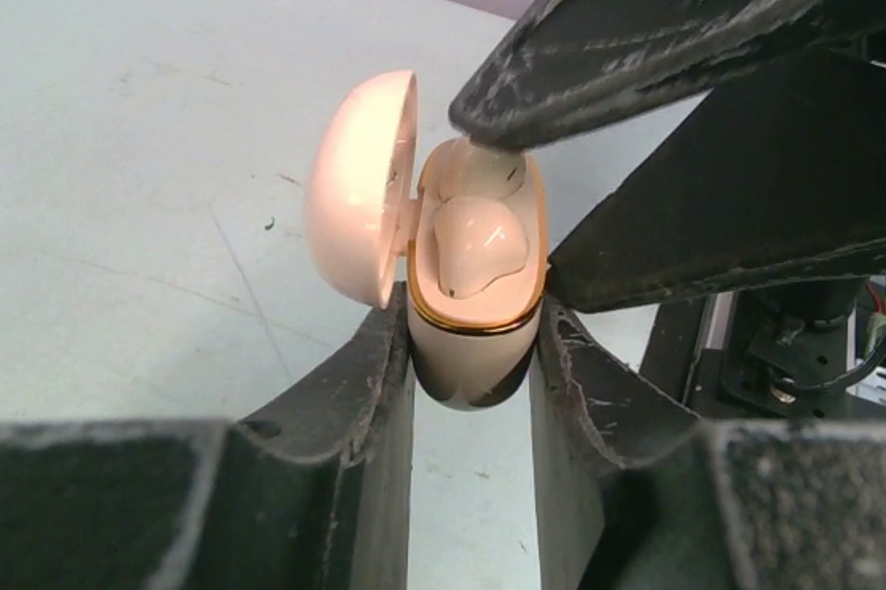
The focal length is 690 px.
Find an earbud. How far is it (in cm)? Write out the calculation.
Location: (480, 230)
Edge pixels: (439, 249), (527, 241)
Size in pixels = √((527 − 439)² + (249 − 241)²) = 88 px
Physical size ≈ 1.5 cm
Distance = focal length × physical size / size in pixels = 690 × 1.5 / 88 = 11.8 cm
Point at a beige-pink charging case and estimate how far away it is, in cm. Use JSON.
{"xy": [367, 222], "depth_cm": 9.7}
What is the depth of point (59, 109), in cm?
50.8
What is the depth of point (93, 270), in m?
0.40
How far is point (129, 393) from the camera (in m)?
0.35
